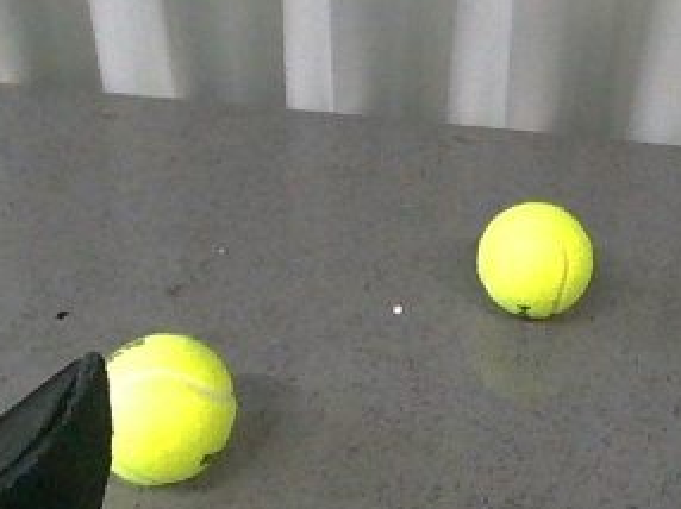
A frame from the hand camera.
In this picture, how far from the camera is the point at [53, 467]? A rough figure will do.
9 centimetres.
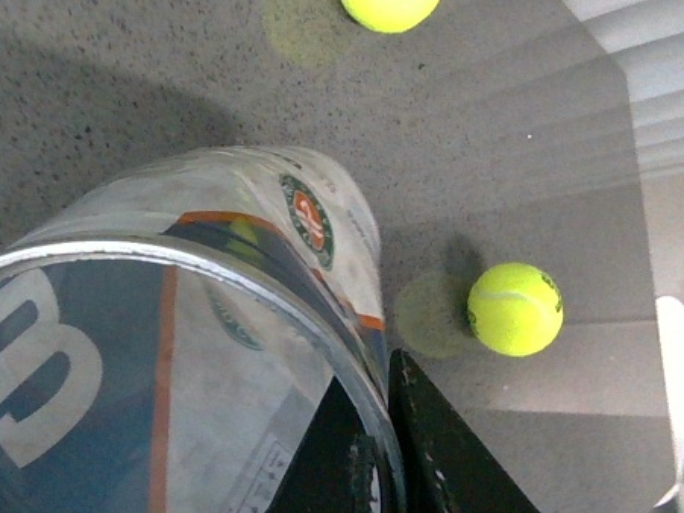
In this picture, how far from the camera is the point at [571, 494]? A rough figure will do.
60 centimetres.
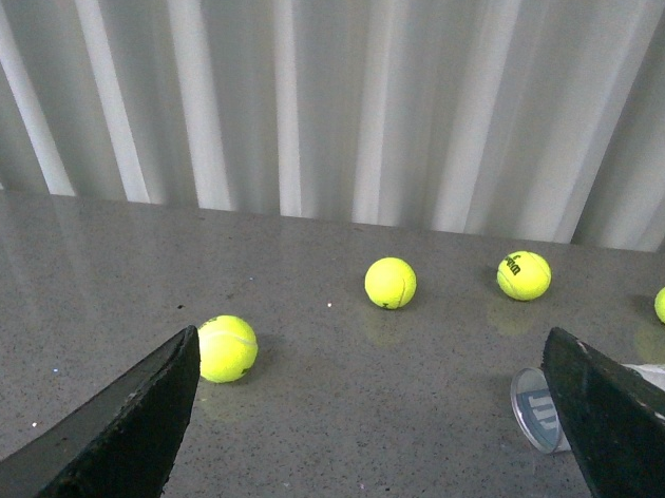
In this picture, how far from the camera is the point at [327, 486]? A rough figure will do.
35 centimetres.
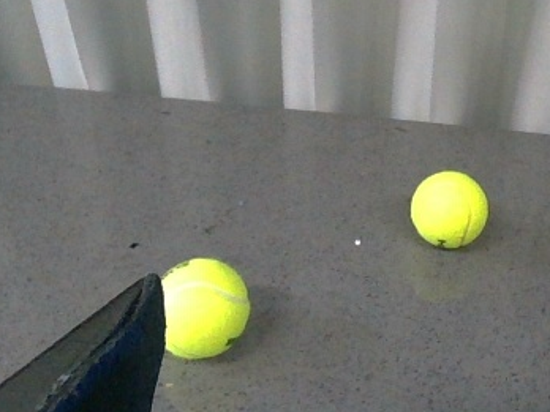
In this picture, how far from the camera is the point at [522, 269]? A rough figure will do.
52 centimetres.
